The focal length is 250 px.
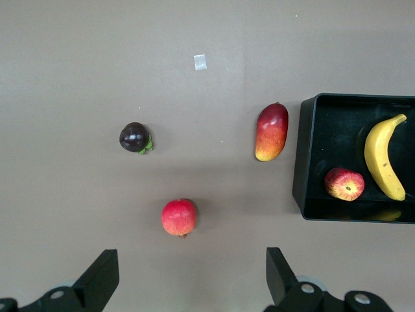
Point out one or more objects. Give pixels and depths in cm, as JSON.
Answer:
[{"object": "banana", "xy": [384, 159], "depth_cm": 52.4}, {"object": "apple", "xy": [344, 184], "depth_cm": 50.9}, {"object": "box", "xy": [305, 163], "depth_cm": 48.1}]

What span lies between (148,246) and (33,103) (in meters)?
0.42

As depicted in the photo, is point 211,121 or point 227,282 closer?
point 211,121

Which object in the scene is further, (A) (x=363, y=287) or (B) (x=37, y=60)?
(A) (x=363, y=287)

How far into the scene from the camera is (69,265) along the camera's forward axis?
2.083 ft

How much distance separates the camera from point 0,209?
60.7 cm

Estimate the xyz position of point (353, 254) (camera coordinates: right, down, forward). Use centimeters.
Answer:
(35.3, 23.4, 61.1)

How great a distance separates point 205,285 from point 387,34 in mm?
700

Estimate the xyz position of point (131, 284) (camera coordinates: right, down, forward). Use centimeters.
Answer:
(-20.0, 32.2, 64.2)

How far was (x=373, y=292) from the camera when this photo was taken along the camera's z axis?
2.066 feet

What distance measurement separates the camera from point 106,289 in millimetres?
133

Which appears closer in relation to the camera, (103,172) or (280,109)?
(280,109)

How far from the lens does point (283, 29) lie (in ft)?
1.68

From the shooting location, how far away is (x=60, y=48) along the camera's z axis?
0.53 meters

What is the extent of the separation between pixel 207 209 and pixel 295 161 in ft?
0.76

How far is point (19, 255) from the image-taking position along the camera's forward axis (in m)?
0.63

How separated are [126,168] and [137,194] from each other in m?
0.07

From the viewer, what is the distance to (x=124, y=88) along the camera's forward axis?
54.2 cm
